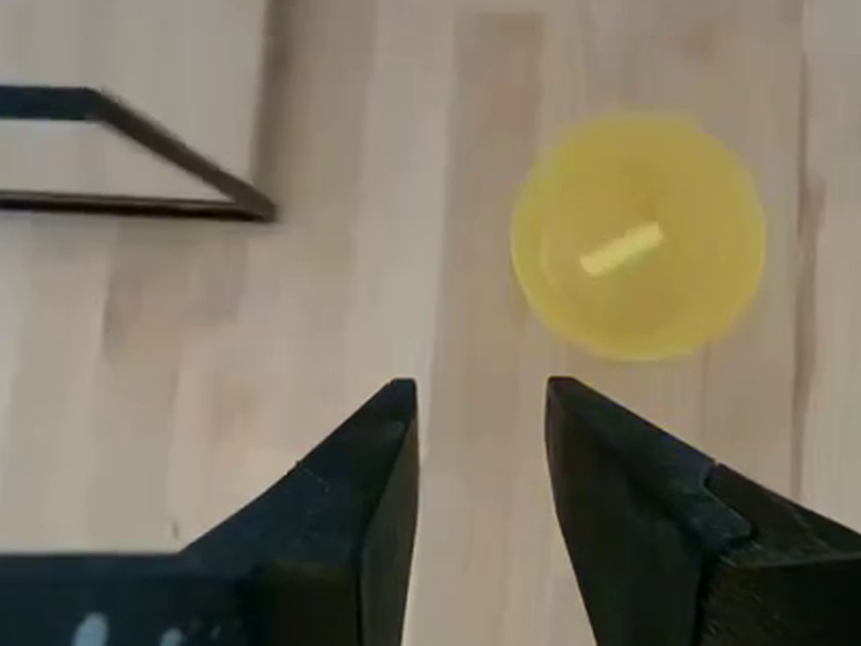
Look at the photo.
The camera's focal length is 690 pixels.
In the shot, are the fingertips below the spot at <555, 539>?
No.
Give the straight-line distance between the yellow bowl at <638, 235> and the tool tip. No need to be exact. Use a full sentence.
The separation between the fingertips and the yellow bowl at <638, 235> measures 277 mm.
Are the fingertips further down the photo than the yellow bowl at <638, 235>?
Yes.
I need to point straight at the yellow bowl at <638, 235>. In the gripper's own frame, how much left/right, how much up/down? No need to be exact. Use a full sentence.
The gripper should go 101 mm to the right and 42 mm down.
